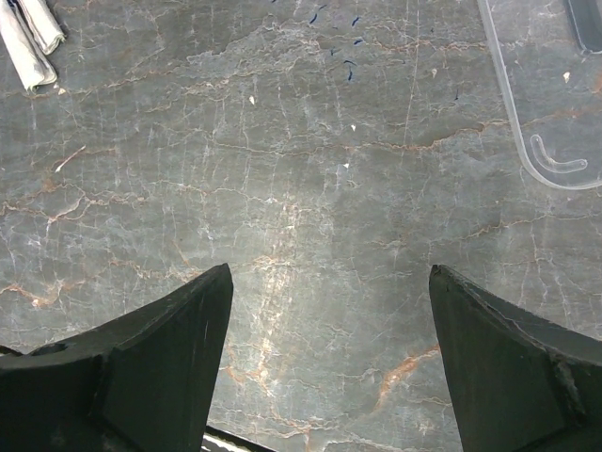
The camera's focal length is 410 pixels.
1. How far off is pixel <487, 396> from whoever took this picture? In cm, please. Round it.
Approximately 9 centimeters.
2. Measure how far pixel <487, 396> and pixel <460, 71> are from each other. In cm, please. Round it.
Approximately 20 centimeters.
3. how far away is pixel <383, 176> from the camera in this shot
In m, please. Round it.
Approximately 0.25 meters.
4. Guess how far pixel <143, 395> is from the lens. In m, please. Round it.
Approximately 0.08 meters.
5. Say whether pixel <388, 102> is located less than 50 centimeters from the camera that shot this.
Yes.
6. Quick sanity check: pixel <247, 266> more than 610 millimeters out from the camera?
No.
